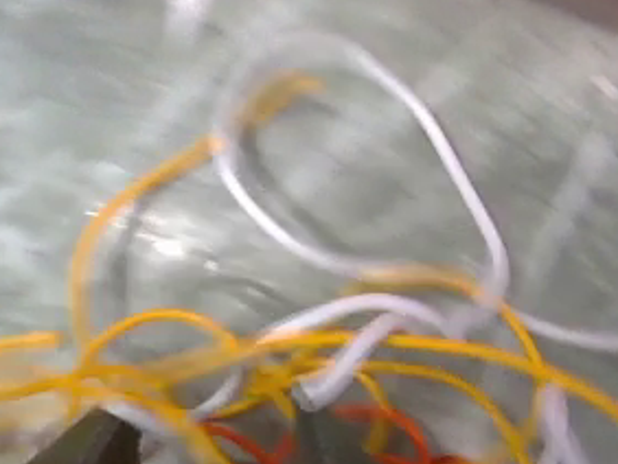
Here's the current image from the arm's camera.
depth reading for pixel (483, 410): 17cm
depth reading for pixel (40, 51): 17cm
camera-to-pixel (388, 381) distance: 17cm
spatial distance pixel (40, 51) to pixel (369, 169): 7cm
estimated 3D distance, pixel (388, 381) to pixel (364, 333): 1cm
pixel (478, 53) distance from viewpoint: 16cm
